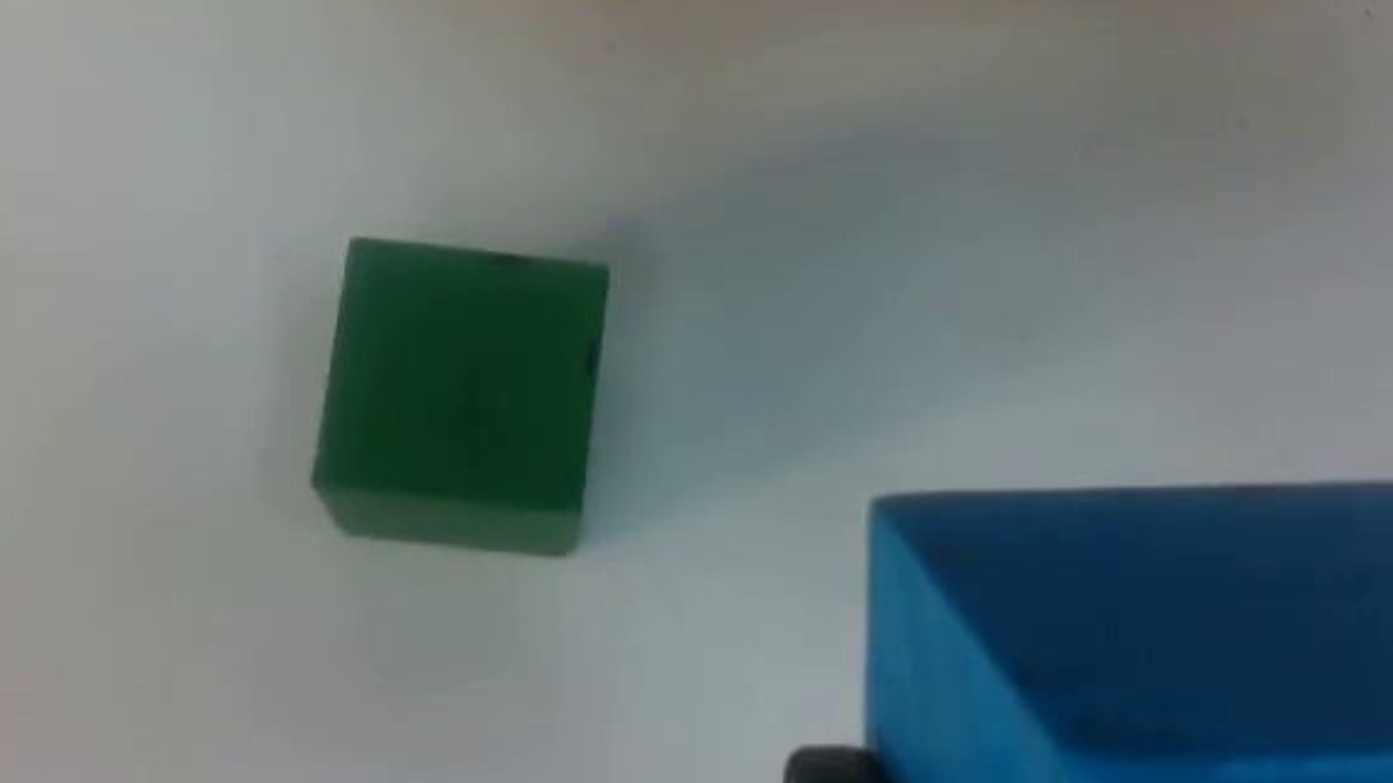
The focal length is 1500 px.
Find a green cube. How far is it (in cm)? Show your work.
Location: (463, 397)
Endpoints: (325, 382), (591, 412)
Size in the image = √((591 - 325)² + (412 - 382)²) = 268 px
Physical size ≈ 4.9 cm
Depth = focal length · physical size / size in the image = 1500 · 4.9 / 268 = 27.4 cm
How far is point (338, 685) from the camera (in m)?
0.313
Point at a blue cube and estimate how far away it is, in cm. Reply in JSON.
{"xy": [1148, 730], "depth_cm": 7.6}
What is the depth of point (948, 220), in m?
0.345
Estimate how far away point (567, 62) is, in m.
0.351
